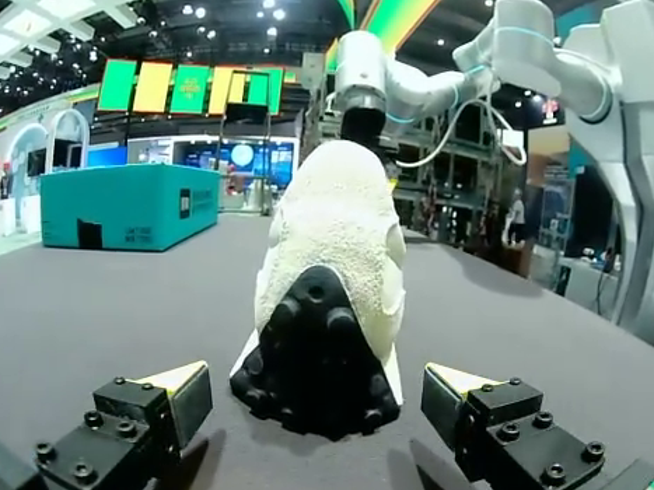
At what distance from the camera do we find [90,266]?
0.309 m

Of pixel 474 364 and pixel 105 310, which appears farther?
pixel 105 310

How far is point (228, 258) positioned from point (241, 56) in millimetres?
6469

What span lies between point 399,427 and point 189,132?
6.536 metres

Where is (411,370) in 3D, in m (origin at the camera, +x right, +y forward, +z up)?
(0.054, 0.174, -0.081)

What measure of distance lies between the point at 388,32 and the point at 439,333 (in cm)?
592.1

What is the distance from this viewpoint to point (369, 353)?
118 mm

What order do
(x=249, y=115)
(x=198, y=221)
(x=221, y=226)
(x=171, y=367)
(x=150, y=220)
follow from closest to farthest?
1. (x=171, y=367)
2. (x=150, y=220)
3. (x=198, y=221)
4. (x=221, y=226)
5. (x=249, y=115)

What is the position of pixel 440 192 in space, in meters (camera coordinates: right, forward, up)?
(1.071, 2.647, 0.509)

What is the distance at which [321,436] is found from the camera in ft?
0.378

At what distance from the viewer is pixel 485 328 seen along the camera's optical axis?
0.790 ft

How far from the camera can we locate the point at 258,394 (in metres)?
0.123

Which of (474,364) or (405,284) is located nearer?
(474,364)

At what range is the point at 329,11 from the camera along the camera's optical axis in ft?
14.667

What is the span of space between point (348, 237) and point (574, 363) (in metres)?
0.227

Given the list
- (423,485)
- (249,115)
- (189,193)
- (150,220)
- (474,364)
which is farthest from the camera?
(249,115)

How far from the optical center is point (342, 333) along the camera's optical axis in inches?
4.24

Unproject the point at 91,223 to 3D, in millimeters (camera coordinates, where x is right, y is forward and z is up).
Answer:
(-398, 386, 44)

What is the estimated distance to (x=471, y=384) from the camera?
0.236 ft

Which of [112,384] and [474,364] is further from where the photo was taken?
[474,364]

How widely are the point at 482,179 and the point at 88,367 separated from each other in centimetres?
314.7

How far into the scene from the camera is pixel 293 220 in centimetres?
12.9

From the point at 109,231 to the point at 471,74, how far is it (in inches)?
36.80
